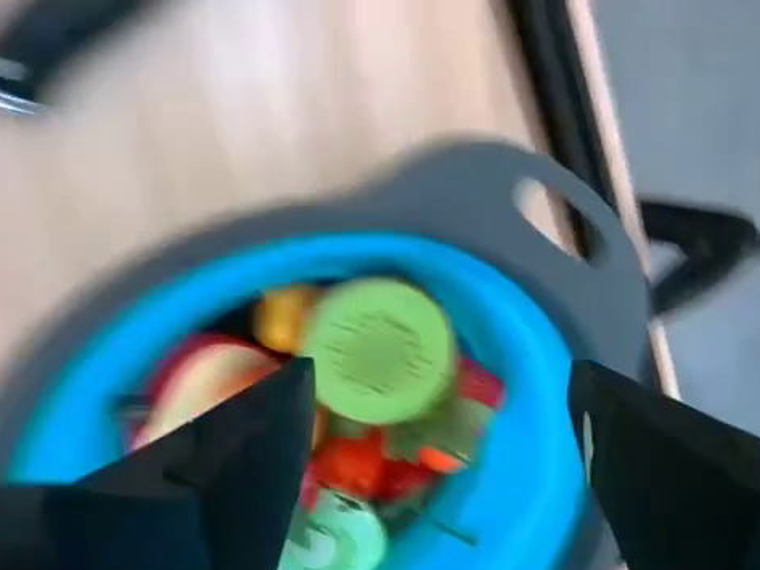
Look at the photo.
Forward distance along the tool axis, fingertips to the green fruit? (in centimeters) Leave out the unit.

4.6

